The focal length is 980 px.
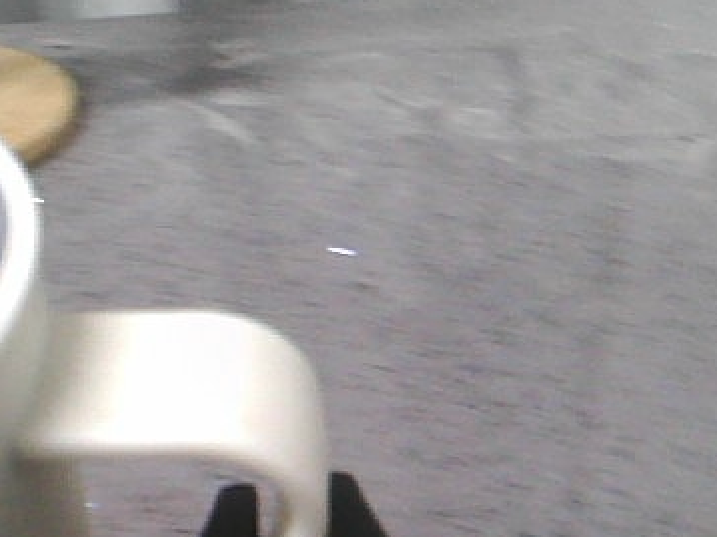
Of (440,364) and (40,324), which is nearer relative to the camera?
(40,324)

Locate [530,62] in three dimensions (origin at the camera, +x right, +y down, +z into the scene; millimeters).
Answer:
(78, -94, 460)

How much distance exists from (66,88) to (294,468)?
35.4cm

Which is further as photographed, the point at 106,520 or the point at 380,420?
the point at 380,420

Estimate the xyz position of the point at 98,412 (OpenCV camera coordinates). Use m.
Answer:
(-0.022, 0.012, 0.083)

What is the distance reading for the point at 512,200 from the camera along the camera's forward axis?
352 mm

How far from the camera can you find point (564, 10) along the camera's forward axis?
519mm

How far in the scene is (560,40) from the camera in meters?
0.484

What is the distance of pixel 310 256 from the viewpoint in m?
0.320

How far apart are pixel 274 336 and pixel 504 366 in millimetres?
184

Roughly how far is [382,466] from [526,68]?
0.262 meters

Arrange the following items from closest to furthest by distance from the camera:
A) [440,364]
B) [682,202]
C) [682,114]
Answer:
[440,364]
[682,202]
[682,114]

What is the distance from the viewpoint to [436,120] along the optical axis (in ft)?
1.338

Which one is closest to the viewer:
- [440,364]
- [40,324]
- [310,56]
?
[40,324]

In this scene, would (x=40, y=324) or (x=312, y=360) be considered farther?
(x=312, y=360)

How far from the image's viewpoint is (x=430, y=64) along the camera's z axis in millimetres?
457

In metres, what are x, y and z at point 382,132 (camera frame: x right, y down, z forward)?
(0.009, -0.055, 0.398)

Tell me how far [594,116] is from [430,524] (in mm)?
234

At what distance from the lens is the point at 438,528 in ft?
0.736

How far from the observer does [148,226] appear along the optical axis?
1.099 ft

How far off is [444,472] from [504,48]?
0.932 feet

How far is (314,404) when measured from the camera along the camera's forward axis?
0.096m

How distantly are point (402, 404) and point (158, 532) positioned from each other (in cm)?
7.3
